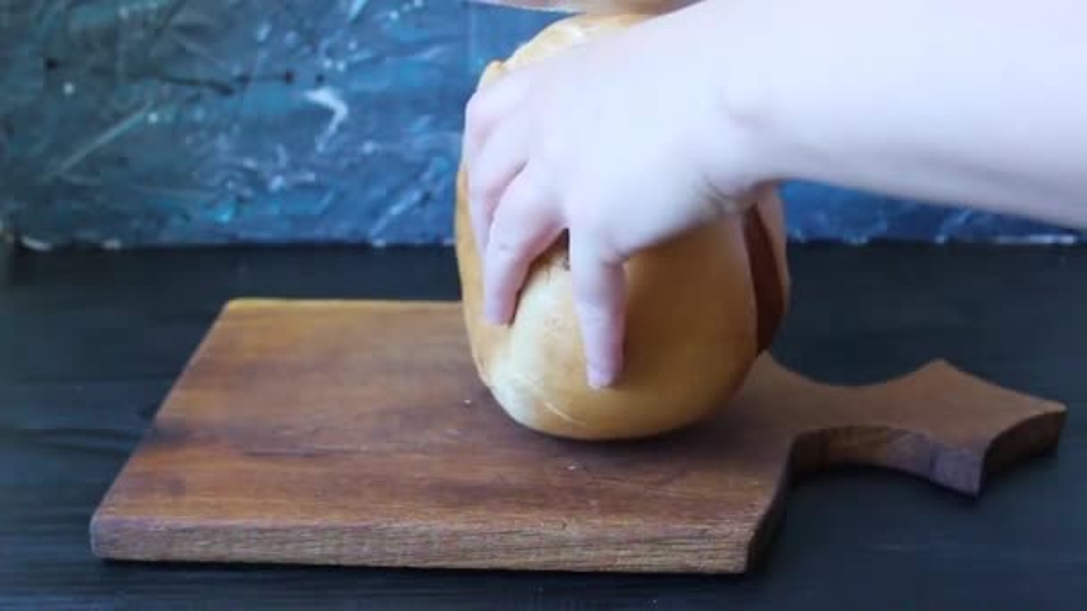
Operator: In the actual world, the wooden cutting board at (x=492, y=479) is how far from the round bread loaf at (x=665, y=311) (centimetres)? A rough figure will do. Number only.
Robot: 10
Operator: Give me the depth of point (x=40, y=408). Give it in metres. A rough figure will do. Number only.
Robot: 0.94
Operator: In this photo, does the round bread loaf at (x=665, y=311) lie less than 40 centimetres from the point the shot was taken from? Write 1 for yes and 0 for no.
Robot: 0
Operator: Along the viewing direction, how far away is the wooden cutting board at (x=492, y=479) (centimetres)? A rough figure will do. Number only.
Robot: 82
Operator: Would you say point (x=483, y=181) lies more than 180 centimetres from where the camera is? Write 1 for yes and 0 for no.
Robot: 0
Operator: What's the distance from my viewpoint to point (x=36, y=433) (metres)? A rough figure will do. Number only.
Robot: 0.91
